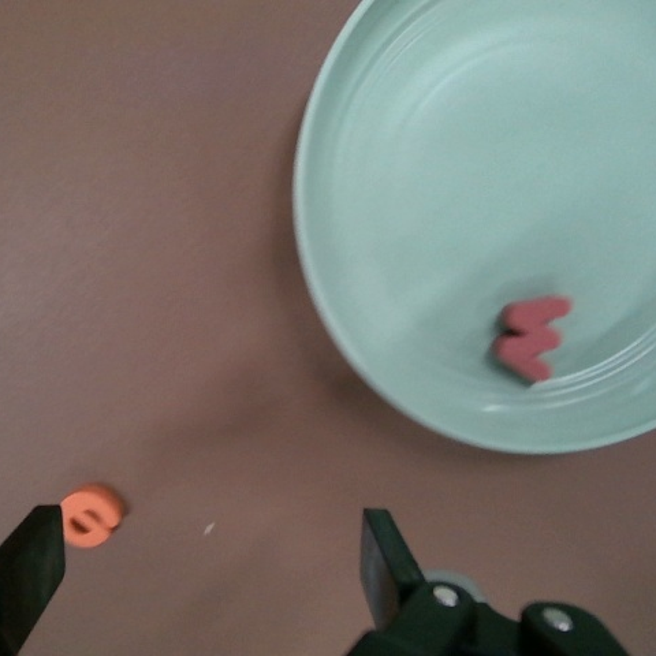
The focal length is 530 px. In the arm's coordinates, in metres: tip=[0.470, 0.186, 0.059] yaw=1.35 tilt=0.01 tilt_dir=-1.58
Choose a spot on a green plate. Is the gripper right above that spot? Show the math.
Green plate: at (492, 146)
Spot straight below the gripper: (227, 449)
Error right in the image ≈ 0.108 m
Error up in the image ≈ 0.126 m
Image right, in the arm's axes = (cos(yaw), sin(yaw)) = (cos(1.35), sin(1.35)) = (0.219, 0.976)
Image up, in the arm's axes = (-sin(yaw), cos(yaw)) = (-0.976, 0.219)
Move = error right · image right + error up · image up = 0.108 · (0.219, 0.976) + 0.126 · (-0.976, 0.219) = (-0.099, 0.133) m
Goal = tip + move = (0.470, 0.186) + (-0.099, 0.133) = (0.371, 0.319) m
Length of the move = √((-0.099)² + 0.133²) = 0.166 m
Lined up (within 0.02 m)? 0.166 ≥ 0.02, so no
